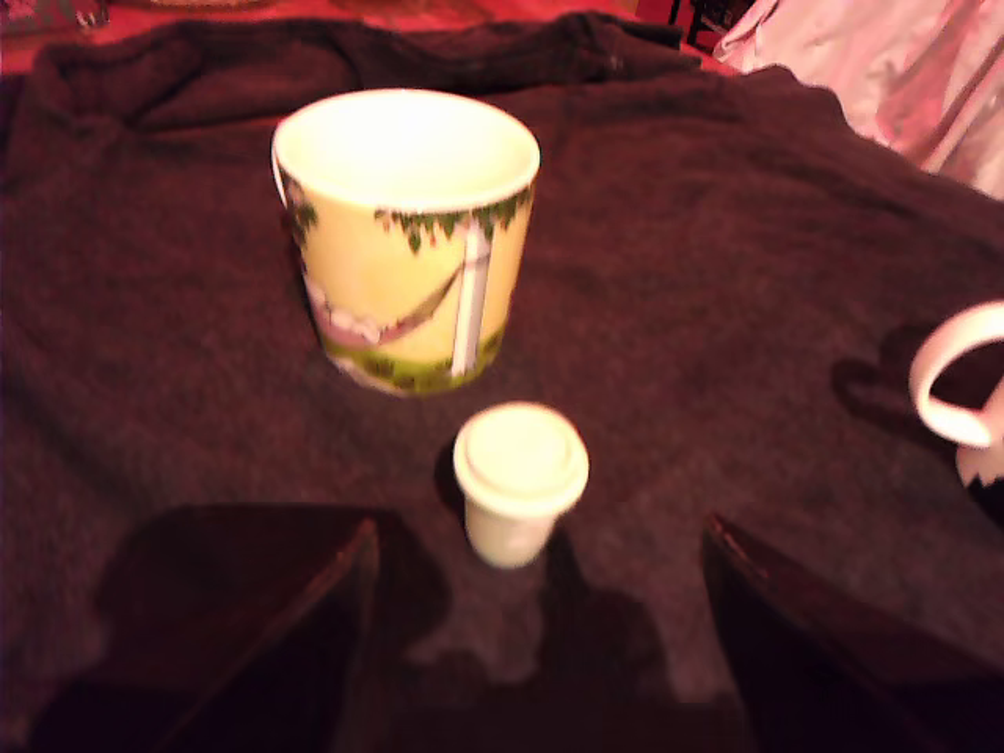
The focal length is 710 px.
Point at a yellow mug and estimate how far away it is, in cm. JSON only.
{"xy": [405, 184], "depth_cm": 26.6}
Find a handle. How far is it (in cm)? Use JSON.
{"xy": [974, 328], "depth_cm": 21.7}
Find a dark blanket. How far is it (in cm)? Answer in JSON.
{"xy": [741, 267], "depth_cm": 32.6}
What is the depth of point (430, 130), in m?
0.257
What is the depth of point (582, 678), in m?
0.187
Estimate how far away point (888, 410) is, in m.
0.270
